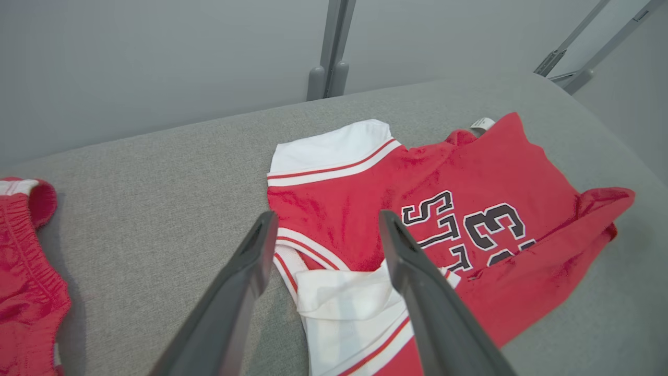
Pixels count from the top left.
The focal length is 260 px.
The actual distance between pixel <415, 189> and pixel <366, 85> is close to fifty-four centimetres.
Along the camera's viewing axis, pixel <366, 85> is seventy-two centimetres out.
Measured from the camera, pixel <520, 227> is twenty-eight centimetres away.
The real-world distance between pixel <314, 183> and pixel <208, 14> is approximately thirty-eight centimetres.
